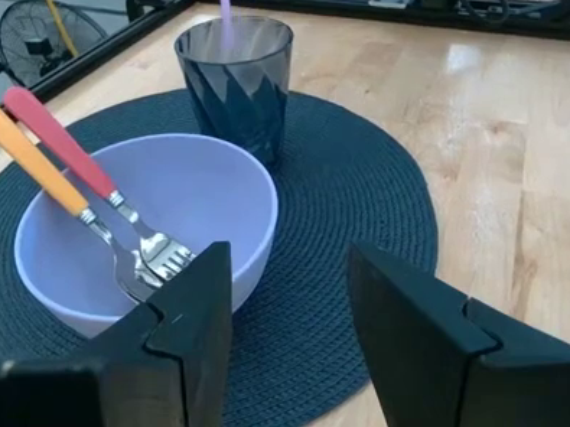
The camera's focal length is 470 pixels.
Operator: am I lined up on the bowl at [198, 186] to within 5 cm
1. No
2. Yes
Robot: 1
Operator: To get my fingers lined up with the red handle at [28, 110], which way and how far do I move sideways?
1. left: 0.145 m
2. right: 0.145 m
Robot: 1
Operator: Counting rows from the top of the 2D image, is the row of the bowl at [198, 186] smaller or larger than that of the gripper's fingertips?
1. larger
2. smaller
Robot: 2
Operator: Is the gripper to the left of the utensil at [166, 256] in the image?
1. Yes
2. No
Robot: 2
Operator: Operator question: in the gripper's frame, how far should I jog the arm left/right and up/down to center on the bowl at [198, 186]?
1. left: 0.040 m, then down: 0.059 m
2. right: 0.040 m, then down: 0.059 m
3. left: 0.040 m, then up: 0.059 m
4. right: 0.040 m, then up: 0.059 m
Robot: 1
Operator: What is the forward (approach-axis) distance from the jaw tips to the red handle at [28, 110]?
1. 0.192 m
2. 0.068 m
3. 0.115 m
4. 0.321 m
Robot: 1
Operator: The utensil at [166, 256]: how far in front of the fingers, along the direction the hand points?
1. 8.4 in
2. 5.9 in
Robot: 2
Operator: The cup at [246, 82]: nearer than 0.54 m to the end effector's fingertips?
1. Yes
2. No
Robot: 1
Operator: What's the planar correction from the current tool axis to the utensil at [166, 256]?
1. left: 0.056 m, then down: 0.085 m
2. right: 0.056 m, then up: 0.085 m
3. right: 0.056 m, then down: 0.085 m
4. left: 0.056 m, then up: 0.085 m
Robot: 1
